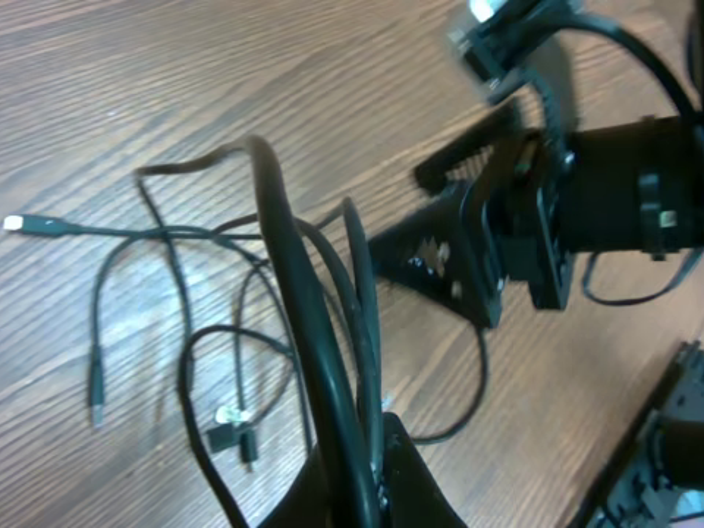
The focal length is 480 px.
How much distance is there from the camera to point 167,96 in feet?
1.241

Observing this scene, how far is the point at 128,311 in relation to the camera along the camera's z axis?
329 millimetres

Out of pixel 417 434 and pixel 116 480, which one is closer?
pixel 116 480

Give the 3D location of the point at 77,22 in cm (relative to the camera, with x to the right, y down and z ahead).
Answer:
(-20.6, -18.1, 36.5)

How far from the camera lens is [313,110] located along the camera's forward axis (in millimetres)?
428

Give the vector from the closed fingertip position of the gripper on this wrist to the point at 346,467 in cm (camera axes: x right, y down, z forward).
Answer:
(-0.4, -0.6, -3.1)

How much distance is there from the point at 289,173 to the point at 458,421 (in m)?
0.255

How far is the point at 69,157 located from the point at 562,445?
479 mm

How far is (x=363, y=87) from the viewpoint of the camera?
45.6cm

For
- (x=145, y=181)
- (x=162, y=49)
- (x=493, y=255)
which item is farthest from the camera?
(x=162, y=49)

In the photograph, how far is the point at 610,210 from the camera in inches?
7.60

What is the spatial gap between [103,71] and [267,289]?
20.4 centimetres

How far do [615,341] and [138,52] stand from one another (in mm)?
534

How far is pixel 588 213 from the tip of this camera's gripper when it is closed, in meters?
0.152

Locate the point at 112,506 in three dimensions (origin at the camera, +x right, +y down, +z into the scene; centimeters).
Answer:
(-14.7, 14.9, 29.7)

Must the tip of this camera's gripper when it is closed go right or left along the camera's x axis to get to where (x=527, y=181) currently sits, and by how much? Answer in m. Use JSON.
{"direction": "right", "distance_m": 0.067}

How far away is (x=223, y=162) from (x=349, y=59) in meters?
0.171

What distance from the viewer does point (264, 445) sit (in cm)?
34.1

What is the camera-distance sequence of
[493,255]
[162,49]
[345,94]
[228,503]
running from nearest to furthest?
[493,255], [228,503], [162,49], [345,94]

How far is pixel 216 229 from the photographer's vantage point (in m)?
0.366

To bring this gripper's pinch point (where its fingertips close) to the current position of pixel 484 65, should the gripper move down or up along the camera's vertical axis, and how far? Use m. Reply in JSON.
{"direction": "up", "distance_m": 0.112}

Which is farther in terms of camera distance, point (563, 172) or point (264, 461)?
point (264, 461)

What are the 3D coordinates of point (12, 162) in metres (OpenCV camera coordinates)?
(-0.225, -0.068, 0.325)

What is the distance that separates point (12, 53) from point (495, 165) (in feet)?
1.136

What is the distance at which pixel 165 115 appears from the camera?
37.3 cm

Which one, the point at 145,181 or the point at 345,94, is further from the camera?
the point at 345,94

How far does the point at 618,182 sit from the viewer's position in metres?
0.189
